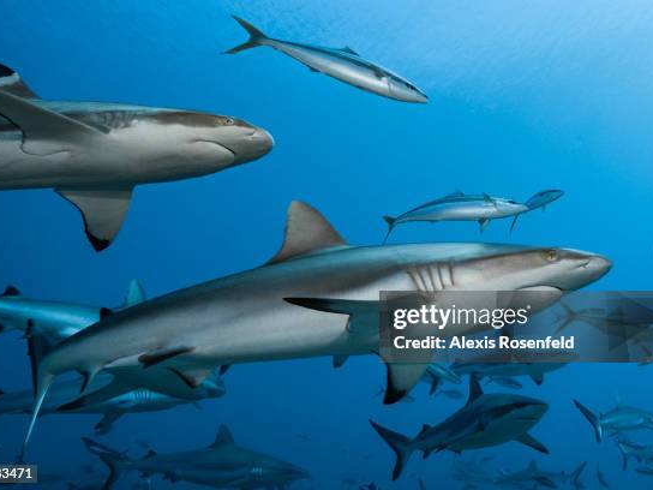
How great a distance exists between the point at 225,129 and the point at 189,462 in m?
6.00

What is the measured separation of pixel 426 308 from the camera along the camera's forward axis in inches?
107

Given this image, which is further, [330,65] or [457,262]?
[330,65]

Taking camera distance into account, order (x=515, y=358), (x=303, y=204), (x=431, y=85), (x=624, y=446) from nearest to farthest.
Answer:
(x=303, y=204) < (x=515, y=358) < (x=624, y=446) < (x=431, y=85)

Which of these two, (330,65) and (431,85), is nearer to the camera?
(330,65)

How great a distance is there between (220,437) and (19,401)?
9.06ft

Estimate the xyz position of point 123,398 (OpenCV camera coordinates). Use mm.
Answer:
(-2551, 1918, 6626)

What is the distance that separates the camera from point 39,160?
2.97m

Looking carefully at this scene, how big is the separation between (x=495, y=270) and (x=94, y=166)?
229 centimetres

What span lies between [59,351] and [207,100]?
136 feet

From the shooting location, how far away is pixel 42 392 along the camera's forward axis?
139 inches

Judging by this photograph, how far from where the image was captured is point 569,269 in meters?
2.55

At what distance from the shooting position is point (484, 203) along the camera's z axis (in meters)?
7.12

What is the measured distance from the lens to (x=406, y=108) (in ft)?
141

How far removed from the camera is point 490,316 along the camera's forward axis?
277cm

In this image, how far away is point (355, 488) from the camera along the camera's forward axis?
35216 mm

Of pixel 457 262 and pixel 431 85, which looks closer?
pixel 457 262

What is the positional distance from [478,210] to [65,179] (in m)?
5.28

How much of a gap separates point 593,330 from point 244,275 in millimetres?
3712

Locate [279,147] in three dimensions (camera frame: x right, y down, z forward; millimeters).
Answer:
(-4541, -9345, 50871)

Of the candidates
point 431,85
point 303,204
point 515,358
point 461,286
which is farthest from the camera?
point 431,85

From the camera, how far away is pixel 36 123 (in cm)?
264

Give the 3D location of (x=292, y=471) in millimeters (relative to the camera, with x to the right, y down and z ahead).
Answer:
(-484, 3190, 7514)
